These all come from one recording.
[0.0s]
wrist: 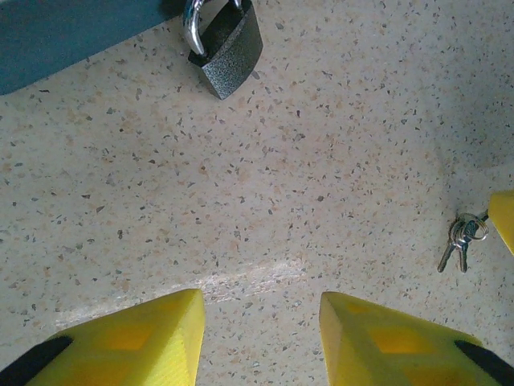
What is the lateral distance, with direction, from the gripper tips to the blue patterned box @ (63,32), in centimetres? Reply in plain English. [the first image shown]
5.5 cm left.
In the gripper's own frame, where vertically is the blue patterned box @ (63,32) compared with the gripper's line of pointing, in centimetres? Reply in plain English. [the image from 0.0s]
A correction of 7.3 cm up.
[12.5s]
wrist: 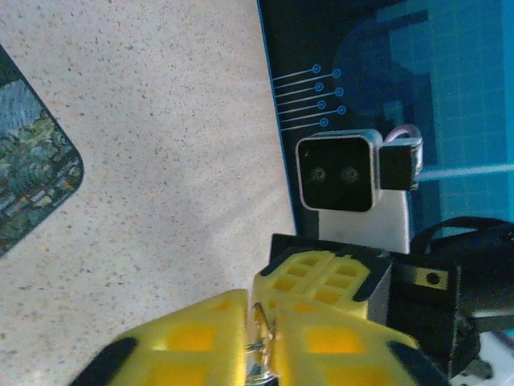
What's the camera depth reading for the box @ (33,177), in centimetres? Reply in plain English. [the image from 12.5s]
It's about 12.4 cm away.
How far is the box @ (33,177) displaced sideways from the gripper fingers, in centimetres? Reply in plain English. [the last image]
Looks like 9.2 cm left.
